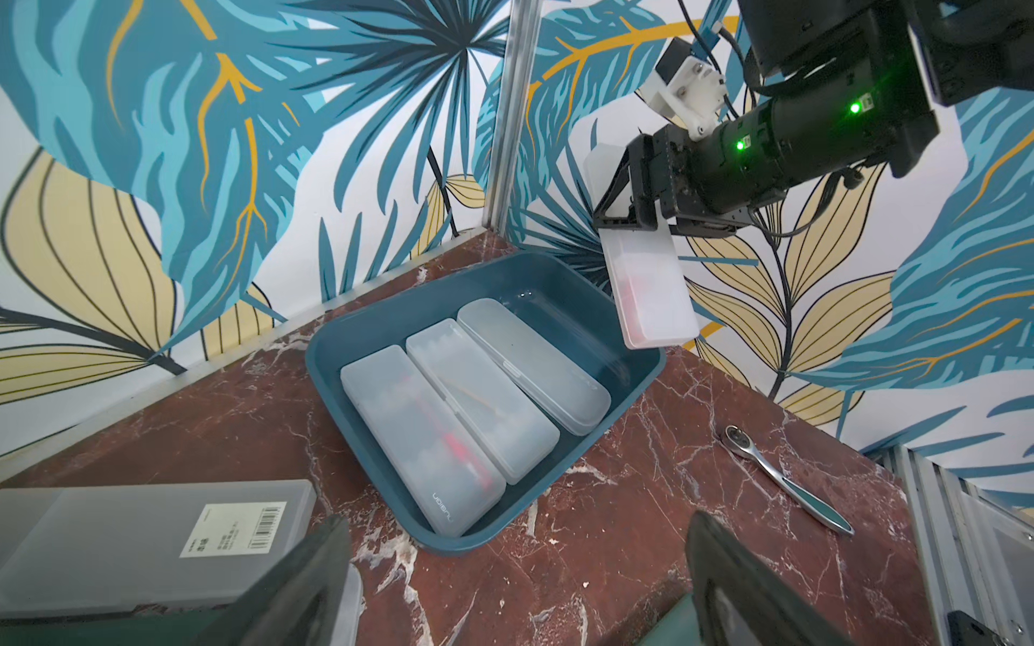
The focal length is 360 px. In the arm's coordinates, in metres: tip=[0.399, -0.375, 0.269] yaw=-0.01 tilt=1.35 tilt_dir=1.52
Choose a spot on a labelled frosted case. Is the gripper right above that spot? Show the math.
Labelled frosted case: at (508, 425)
Spot straight below the gripper: below the picture
Offset right in the picture ≈ 0.037 m
Offset up in the picture ≈ 0.181 m
Picture right, in the arm's axes = (cos(yaw), sin(yaw)) = (cos(-0.01), sin(-0.01)) = (1.000, -0.010)
Picture up, in the arm's axes = (-sin(yaw), cos(yaw)) = (0.010, 1.000)
Move = offset right × picture right + offset up × picture up = 0.037 × (1.000, -0.010) + 0.181 × (0.010, 1.000) = (0.039, 0.181) m
New position = tip + move = (0.399, -0.375) + (0.039, 0.181) = (0.438, -0.194) m
Distance to move = √(0.039² + 0.181²) = 0.185 m
Lined up (within 0.02 m)? 0.185 ≥ 0.02, so no
